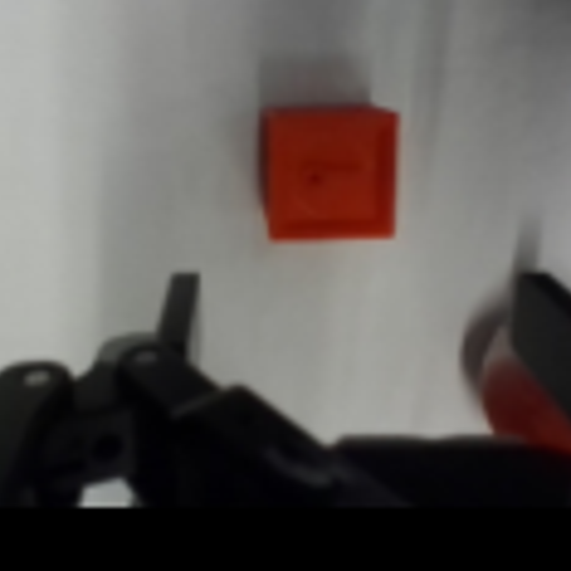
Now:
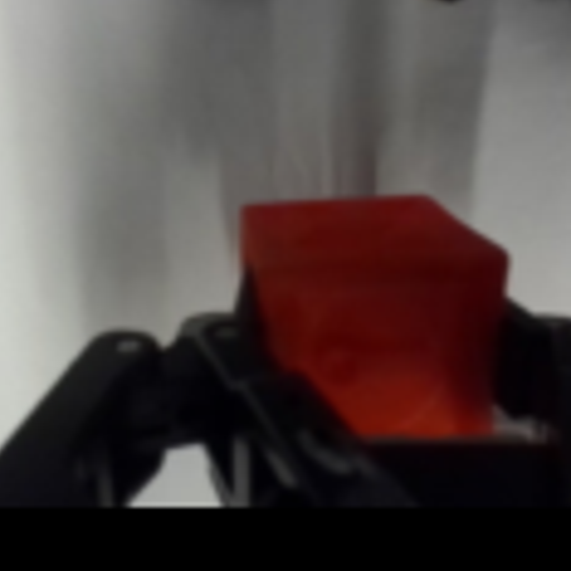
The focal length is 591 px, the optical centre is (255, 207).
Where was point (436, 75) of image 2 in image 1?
[492, 43]
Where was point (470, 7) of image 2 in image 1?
out of view
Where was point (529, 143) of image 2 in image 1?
[559, 101]
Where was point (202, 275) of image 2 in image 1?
hidden
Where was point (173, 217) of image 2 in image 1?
hidden
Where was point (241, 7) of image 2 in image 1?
out of view
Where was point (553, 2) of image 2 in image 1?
out of view
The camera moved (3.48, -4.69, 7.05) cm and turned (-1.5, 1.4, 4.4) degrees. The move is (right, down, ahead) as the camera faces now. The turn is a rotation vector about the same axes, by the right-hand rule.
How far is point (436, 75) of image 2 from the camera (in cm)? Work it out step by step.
Match in image 1: (492, 43)
Lens distortion: small
Corrected for the turn = (492, 43) rotated by (1.5, -1.4, -4.4) degrees = (463, 11)
Disparity in y = 11 - 75 = -64 px
Pixels from centre = 11 - 207 = -196 px
Depth = (focal length * move down - pixels from centre * move ahead) / disparity = (591 * (-4.69) - (-196) * 7.05) / (-64) = (-2771.79 - (-1381.8)) / (-64) = -1389.99 / (-64) = 21.7 cm
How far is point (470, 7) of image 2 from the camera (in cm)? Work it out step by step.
Match in image 1: out of view, so can't triangulate
Depth by eye: about 20.7 cm
